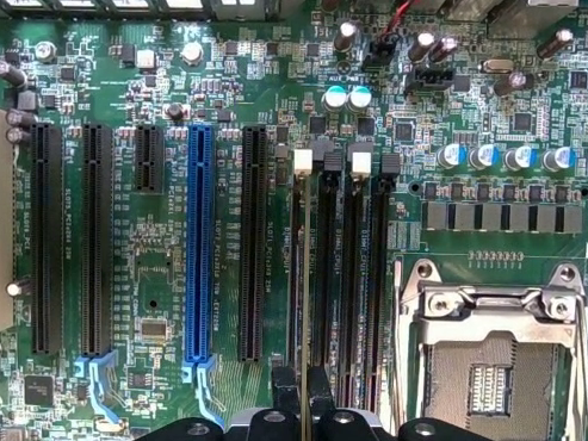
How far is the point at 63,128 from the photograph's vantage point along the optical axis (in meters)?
0.18

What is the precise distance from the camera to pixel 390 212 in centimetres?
18.8

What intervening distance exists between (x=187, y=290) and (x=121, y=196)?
4.7 cm

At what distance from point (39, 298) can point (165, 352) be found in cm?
5.3

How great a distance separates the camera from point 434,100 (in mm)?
189

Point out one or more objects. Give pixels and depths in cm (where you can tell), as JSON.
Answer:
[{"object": "processor socket", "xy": [489, 361], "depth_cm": 18.6}, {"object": "ram", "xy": [307, 291]}, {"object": "motherboard", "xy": [155, 351], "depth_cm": 18.3}]

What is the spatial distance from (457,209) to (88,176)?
14.0cm

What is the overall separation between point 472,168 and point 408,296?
0.06 meters

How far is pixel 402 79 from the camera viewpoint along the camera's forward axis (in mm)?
188

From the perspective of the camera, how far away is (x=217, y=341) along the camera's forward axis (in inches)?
7.27

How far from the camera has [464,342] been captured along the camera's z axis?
0.19 meters

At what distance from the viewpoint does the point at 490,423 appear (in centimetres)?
18.6

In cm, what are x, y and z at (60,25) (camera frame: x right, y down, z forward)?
(-9.2, -7.7, 18.3)

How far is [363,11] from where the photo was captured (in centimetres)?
18.6

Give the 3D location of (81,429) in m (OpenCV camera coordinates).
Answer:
(-0.087, 0.086, 0.182)
